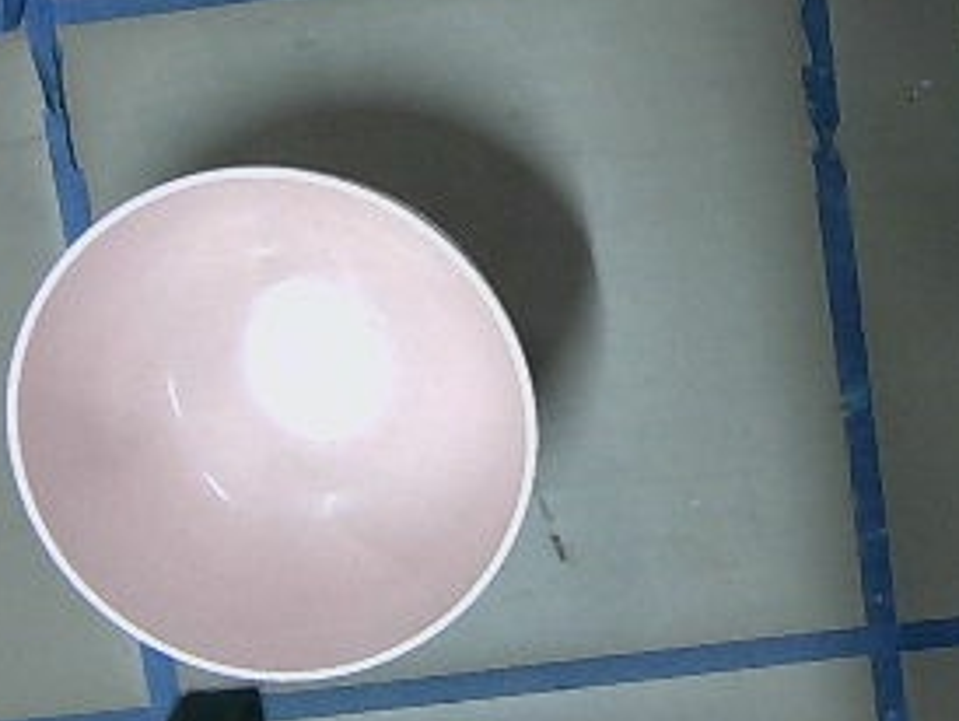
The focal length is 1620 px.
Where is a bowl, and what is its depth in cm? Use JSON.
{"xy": [271, 383], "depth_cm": 51.8}
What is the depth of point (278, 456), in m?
0.520
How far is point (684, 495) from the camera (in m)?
0.530
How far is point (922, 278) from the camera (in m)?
0.517
